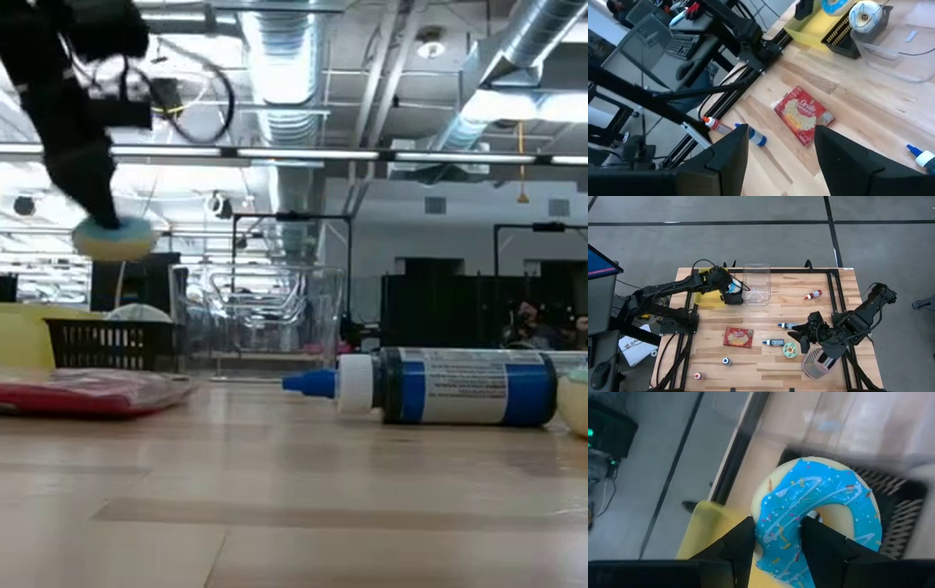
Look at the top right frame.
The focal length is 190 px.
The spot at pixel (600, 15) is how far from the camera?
~4191 mm
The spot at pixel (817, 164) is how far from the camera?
~435 mm
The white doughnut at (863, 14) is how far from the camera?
~505 mm
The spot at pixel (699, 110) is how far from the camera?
~830 mm
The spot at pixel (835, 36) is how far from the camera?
~561 mm
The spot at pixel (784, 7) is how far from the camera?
~2610 mm
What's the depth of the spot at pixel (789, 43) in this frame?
~725 mm
